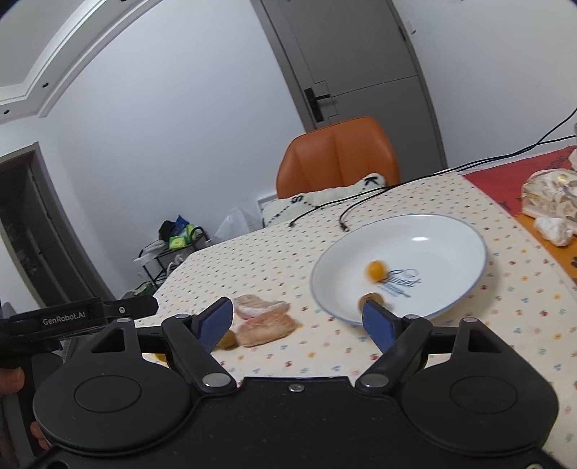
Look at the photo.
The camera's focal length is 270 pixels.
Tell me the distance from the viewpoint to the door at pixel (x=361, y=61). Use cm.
140.9

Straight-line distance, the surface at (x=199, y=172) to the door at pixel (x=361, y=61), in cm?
136.2

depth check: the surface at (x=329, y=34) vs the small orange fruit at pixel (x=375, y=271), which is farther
surface at (x=329, y=34)

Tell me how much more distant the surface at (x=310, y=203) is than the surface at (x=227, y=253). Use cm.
30.8

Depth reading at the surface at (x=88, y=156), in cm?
184.1

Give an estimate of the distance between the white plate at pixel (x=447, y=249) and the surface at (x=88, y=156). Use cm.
271.5

